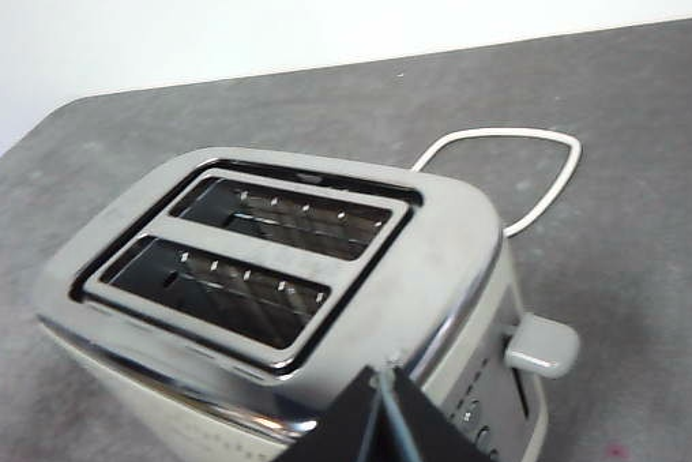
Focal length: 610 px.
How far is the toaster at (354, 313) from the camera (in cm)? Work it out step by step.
Real size ≈ 24.5 cm
Edge pixels: (42, 323), (525, 309)
Size in the image = √((525 − 42)² + (323 − 309)²) = 483 px
Distance = focal length × real size / size in the image = 610 × 24.5 / 483 = 30.9 cm
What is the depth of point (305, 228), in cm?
35.1
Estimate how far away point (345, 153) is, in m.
0.694
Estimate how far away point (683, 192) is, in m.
0.501
